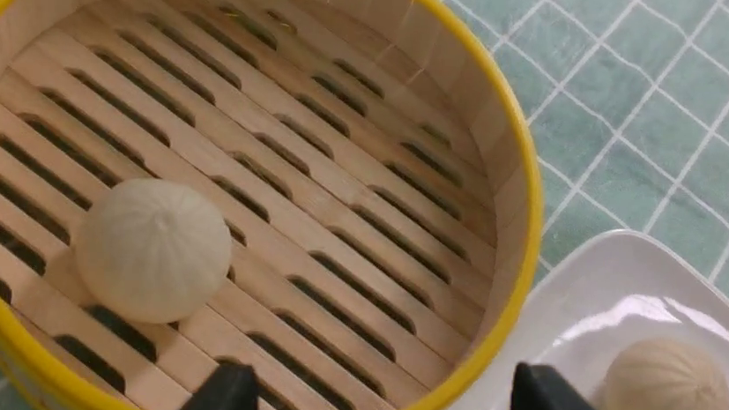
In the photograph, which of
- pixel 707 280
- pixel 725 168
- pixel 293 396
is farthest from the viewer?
pixel 725 168

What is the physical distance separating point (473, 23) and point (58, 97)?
22.6cm

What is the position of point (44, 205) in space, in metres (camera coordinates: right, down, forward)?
(-0.120, 0.000, 0.298)

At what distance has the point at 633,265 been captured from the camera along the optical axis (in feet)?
1.200

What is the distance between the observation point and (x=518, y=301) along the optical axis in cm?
29.3

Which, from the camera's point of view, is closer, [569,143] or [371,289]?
[371,289]

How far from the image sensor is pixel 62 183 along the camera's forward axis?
1.011ft

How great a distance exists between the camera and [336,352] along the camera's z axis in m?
0.309

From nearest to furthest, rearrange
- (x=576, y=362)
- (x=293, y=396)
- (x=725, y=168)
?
(x=293, y=396) → (x=576, y=362) → (x=725, y=168)

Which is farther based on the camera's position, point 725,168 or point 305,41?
point 725,168

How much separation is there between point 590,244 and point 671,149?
0.114 meters

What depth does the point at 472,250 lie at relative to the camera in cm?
33.6

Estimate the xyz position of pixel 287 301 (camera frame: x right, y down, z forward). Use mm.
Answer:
(-30, 38, 308)

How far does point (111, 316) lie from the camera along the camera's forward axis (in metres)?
0.291

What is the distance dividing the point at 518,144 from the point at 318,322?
4.29 inches

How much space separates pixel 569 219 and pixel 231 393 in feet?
1.048

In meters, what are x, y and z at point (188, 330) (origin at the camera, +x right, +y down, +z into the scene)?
(-0.065, 0.046, 0.292)

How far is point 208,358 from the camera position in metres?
0.289

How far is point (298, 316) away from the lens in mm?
307

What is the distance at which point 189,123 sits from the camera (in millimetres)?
338

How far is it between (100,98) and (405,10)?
0.134 meters

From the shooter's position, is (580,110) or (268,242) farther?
(580,110)

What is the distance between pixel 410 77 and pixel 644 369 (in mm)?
160
